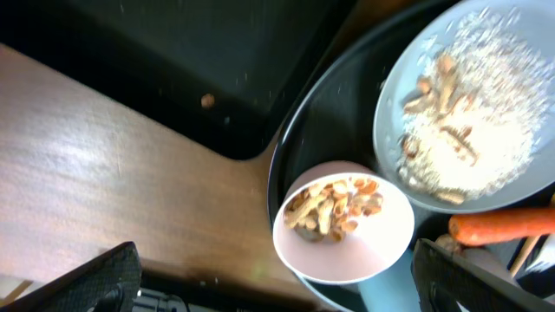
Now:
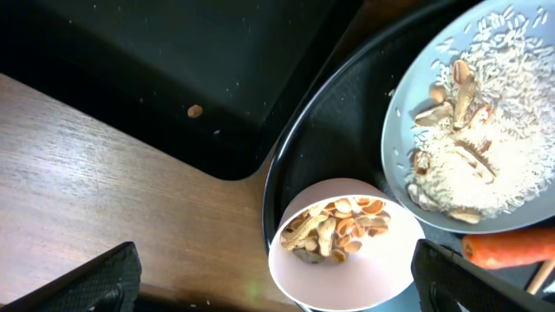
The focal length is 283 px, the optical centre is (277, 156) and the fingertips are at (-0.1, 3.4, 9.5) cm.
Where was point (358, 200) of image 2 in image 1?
[354, 182]
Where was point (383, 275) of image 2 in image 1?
[378, 251]
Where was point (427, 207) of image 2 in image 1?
[417, 189]
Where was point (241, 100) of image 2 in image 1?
[248, 91]
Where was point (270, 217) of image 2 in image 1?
[274, 200]
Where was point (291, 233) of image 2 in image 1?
[293, 212]
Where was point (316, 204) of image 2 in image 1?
[315, 184]
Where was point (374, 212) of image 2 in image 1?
[368, 193]
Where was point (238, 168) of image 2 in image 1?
[245, 149]
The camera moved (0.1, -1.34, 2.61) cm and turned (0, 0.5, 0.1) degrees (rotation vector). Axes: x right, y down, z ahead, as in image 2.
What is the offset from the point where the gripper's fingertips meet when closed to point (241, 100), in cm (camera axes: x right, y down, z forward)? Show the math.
Same point in image 1: (248, 91)
Lens distortion: small
Corrected for the turn = (248, 91) rotated by (0, -0.5, -0.1) degrees = (245, 91)
Parallax in y = 91 - 100 = -9 px, too small to triangulate
Depth: about 21.7 cm
Right of the camera = (x - centre x) * depth / focal length = (241 - 277) * 21.7 / 283 = -2.8 cm
Down from the camera = (y - centre y) * depth / focal length = (100 - 156) * 21.7 / 283 = -4.3 cm
From the fingertips = (right, down, depth) - fingertips = (-2.8, -4.3, 21.7) - (-0.1, 3.4, 9.5) = (-2.7, -7.7, 12.2) cm
Between the fingers? no
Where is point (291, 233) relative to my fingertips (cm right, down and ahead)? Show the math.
Same point in image 1: (293, 212)
Lens distortion: small
Corrected for the turn = (293, 212) rotated by (0, -0.5, -0.1) degrees = (291, 212)
Parallax in y = 212 - 233 = -21 px
Pixels from centre = 212 - 156 = 56 px
Depth = (focal length * move down - pixels from centre * move ahead) / parallax = (283 * (-1.34) - 56 * 2.61) / (-21) = (-379.22 - 146.16) / (-21) = -525.38 / (-21) = 25.0 cm
Right of the camera = (x - centre x) * depth / focal length = (291 - 277) * 25.0 / 283 = 1.2 cm
Down from the camera = (y - centre y) * depth / focal length = (233 - 156) * 25.0 / 283 = 6.8 cm
From the fingertips = (right, down, depth) - fingertips = (1.2, 6.8, 25.0) - (-0.1, 3.4, 9.5) = (1.3, 3.4, 15.5) cm
Between the fingers? no
